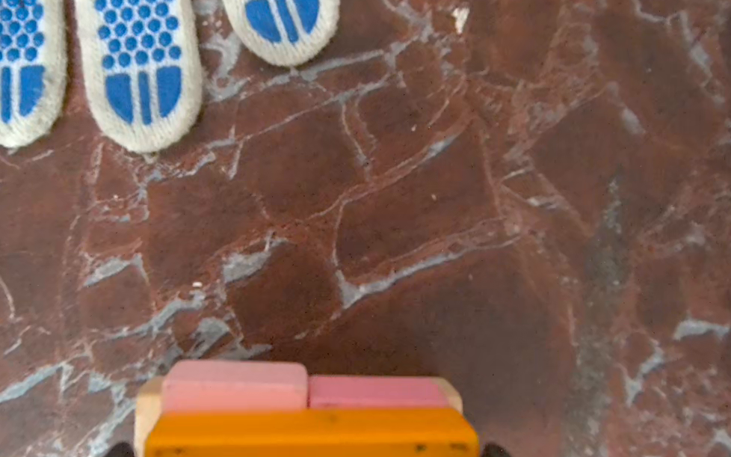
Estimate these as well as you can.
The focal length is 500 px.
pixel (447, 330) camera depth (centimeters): 13.9
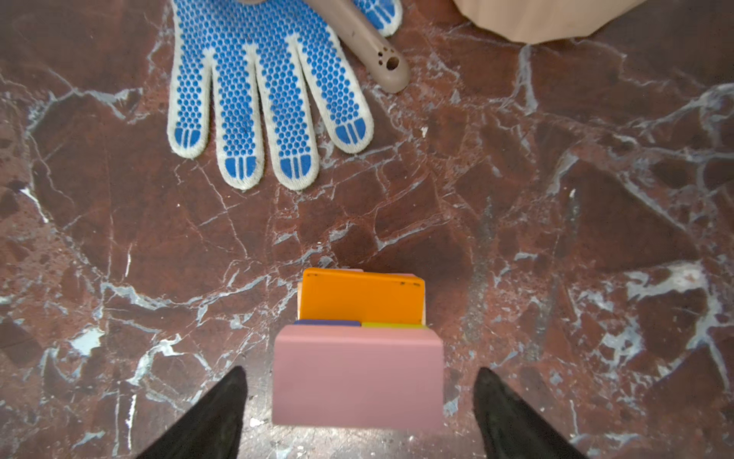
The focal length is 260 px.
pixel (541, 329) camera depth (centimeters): 16.5
